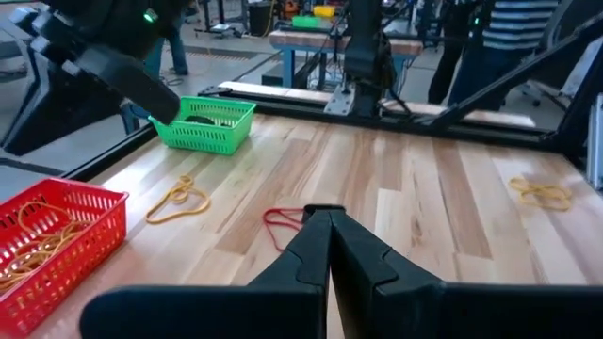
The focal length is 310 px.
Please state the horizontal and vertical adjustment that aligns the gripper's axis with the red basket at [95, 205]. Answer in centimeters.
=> 24.5 cm to the left / 9.6 cm down
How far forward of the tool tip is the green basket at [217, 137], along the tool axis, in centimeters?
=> approx. 38.5 cm
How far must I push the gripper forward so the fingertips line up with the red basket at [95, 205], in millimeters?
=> approx. 209 mm
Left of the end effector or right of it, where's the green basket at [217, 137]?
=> left
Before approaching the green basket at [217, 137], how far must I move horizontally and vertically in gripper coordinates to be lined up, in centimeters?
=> 15.1 cm to the left / 6.1 cm down
